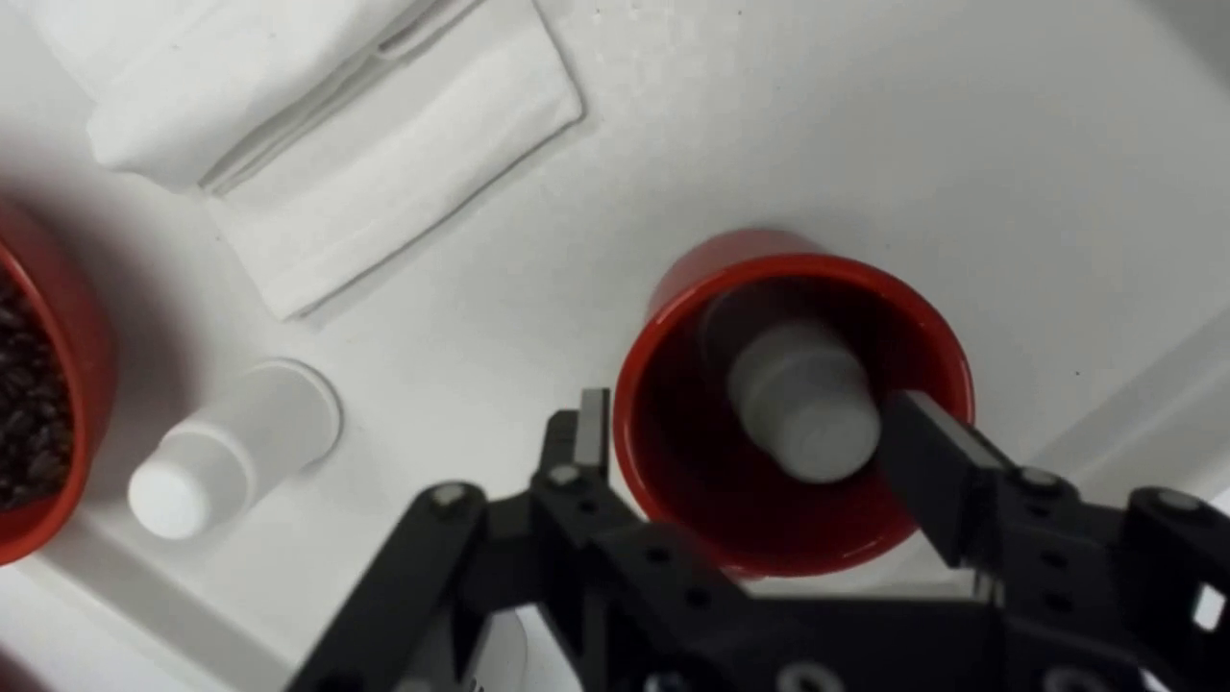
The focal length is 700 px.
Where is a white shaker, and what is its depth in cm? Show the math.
Location: (239, 447)
Endpoints: (135, 516), (327, 383)
Span in pixels = √((327 − 135)² + (516 − 383)²) = 234 px
True span ≈ 7.9 cm
Depth = focal length × true span / span in pixels = 700 × 7.9 / 234 = 23.6 cm
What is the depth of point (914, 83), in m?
0.228
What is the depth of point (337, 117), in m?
0.242
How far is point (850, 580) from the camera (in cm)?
29.1
